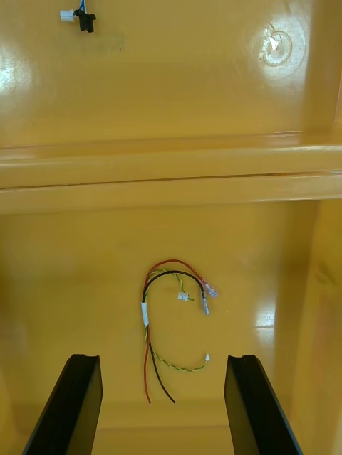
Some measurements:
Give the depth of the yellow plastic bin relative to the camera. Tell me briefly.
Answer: Roughly 21.0 cm.
